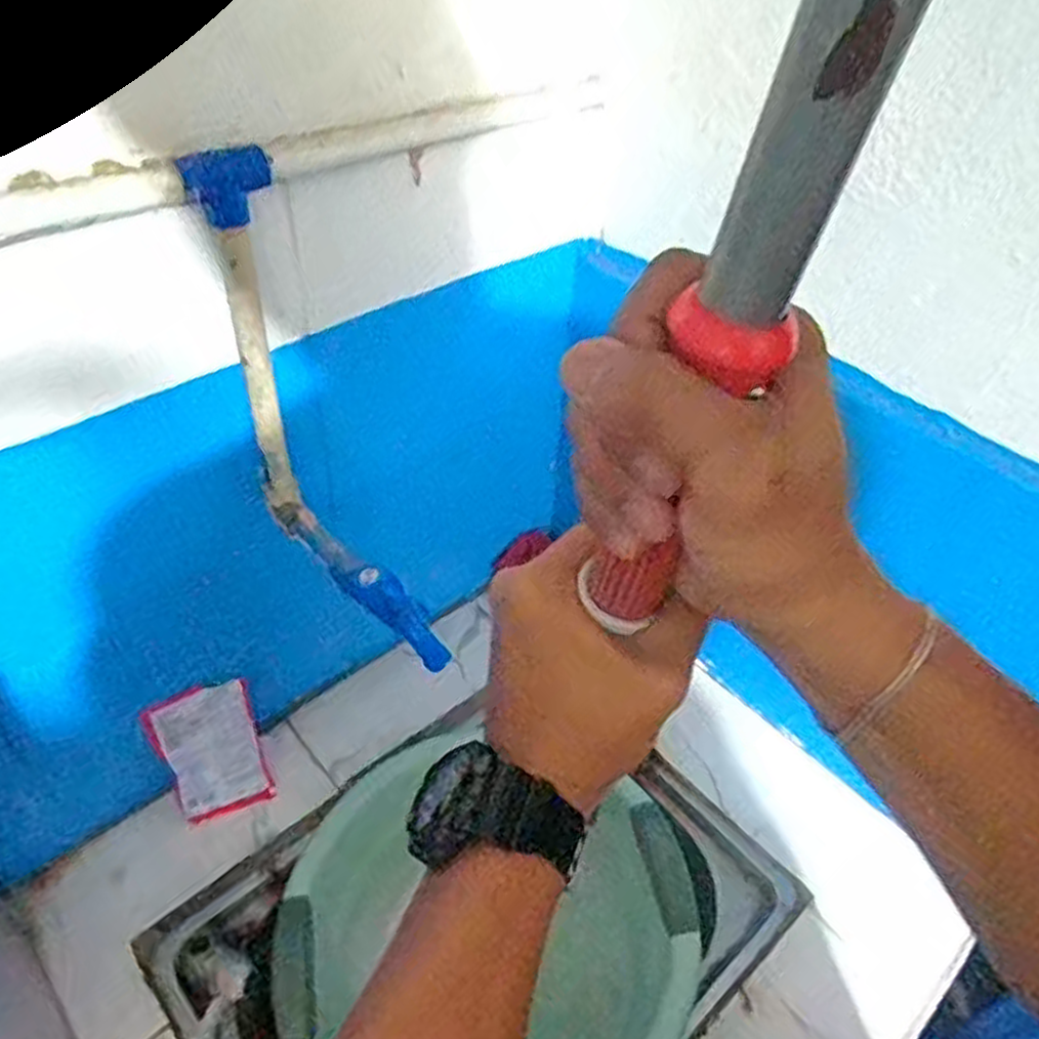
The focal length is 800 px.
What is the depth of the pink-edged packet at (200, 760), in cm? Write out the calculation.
Endpoints: (189, 690), (227, 814)
Physical size ≈ 12.2 cm
Size in pixels = sqrt((227 - 189)^2 + (814 - 690)^2) = 130 px
Depth = focal length * physical size / size in pixels = 800 * 12.2 / 130 = 75.1 cm
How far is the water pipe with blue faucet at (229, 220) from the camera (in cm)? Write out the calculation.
Endpoints: (235, 148), (429, 670)
Physical size ≈ 37.4 cm
Size in pixels = sqrt((429 - 235)^2 + (670 - 148)^2) = 557 px
Depth = focal length * physical size / size in pixels = 800 * 37.4 / 557 = 53.7 cm
